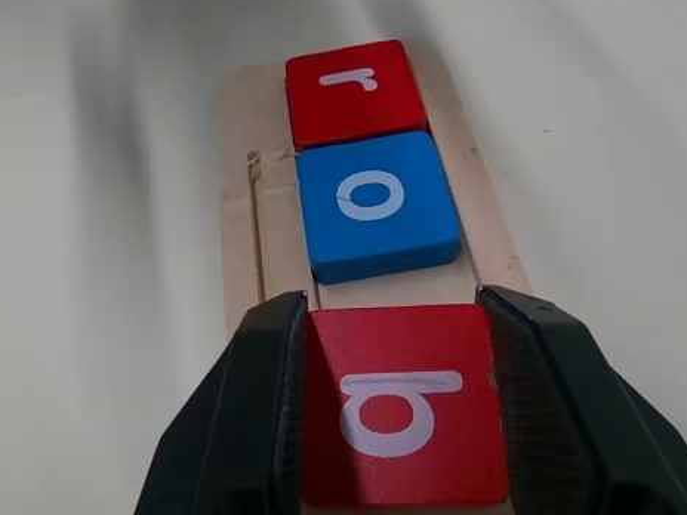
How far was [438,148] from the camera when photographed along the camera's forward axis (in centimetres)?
13.1

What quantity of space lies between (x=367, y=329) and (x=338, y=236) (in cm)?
2.4

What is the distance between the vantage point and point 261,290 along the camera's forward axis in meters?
0.116

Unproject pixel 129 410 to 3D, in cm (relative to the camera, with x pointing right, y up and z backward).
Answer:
(-4.3, -3.1, -11.5)

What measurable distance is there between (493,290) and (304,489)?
0.045 metres

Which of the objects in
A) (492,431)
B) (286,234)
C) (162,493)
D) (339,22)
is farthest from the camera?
(339,22)

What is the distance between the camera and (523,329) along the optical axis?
8.2 centimetres

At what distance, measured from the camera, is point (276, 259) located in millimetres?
118

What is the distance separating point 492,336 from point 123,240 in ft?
0.292

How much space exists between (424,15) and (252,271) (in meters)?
0.102

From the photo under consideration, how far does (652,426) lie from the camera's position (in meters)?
0.065

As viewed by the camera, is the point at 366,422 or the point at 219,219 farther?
the point at 219,219

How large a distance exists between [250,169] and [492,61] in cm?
7.6

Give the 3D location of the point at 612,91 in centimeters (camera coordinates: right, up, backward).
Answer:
(6.9, 4.3, -15.0)

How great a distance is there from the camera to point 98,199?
145mm

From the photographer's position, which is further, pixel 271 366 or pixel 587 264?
pixel 587 264

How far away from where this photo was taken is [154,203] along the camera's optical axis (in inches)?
5.60

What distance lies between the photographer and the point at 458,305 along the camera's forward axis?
0.098 m

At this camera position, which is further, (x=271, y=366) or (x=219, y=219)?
(x=219, y=219)

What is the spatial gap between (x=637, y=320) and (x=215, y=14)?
0.148 meters

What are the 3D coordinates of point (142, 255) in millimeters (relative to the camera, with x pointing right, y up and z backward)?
(-47, 0, -135)

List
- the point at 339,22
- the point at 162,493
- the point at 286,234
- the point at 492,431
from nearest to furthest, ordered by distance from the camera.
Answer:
the point at 162,493 → the point at 492,431 → the point at 286,234 → the point at 339,22

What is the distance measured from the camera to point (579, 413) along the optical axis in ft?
0.213
